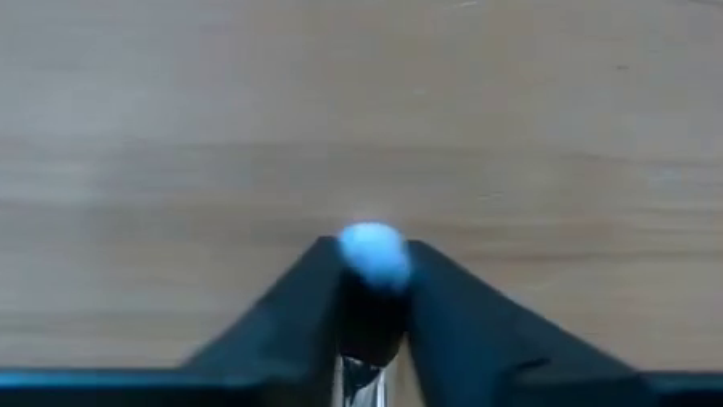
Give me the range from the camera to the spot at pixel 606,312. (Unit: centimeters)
10.3 centimeters
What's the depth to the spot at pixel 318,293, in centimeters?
7.8 centimeters
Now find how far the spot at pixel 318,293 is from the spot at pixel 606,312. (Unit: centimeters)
5.9 centimeters
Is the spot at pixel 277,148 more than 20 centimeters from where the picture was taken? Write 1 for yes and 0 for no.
0
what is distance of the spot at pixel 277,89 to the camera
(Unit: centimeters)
9.2 centimeters
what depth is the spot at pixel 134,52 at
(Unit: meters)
0.090 meters
